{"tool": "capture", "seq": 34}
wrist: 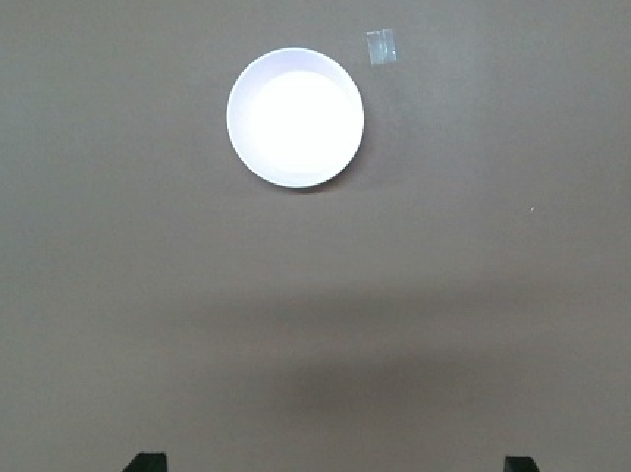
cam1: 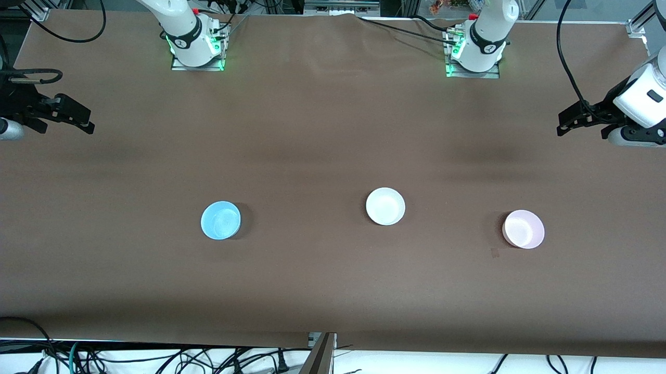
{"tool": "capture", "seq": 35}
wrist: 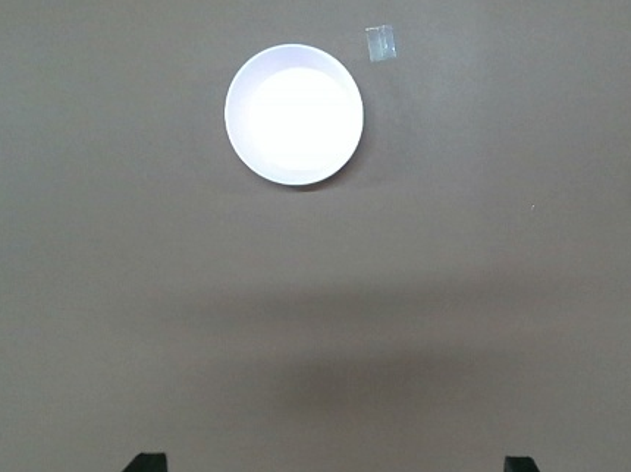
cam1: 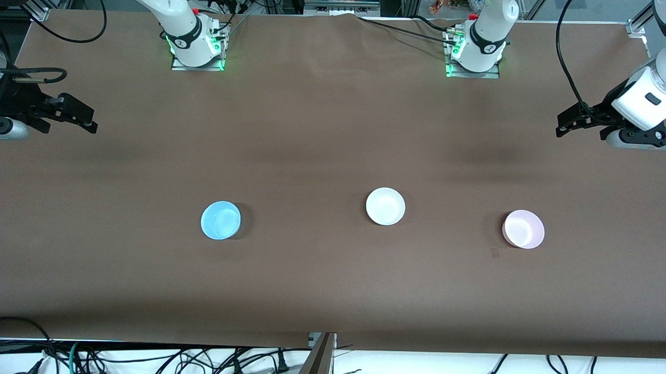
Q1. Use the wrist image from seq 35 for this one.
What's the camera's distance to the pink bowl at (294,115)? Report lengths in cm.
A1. 53.2 centimeters

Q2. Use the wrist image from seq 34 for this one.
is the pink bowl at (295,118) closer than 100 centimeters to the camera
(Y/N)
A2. Y

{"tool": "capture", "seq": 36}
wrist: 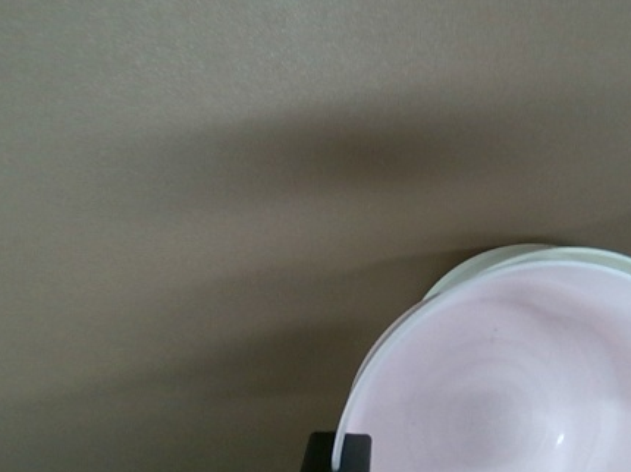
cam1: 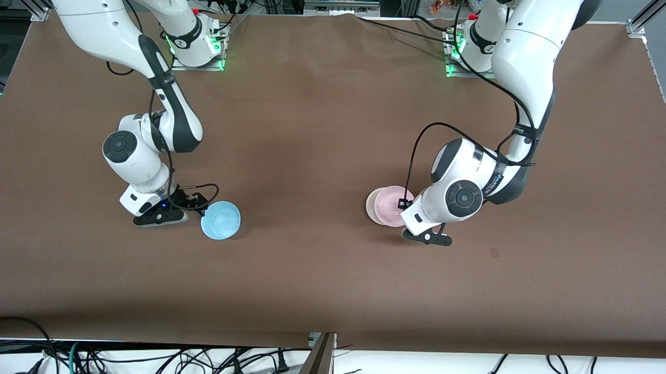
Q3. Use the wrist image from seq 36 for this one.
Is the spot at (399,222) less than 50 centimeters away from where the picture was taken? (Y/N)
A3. Y

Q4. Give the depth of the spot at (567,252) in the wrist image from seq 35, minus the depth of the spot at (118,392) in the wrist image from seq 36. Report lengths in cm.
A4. 28.7 centimeters

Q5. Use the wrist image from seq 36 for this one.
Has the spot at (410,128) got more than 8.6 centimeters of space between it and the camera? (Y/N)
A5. Y

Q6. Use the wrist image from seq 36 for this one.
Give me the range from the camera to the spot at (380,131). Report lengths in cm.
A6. 20.9 centimeters

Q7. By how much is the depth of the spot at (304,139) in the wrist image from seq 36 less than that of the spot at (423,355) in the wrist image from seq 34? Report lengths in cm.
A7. 35.0 centimeters

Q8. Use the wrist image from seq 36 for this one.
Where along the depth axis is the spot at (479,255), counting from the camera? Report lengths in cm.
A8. 22.0 centimeters

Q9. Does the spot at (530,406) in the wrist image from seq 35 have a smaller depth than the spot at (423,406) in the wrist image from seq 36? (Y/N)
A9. N

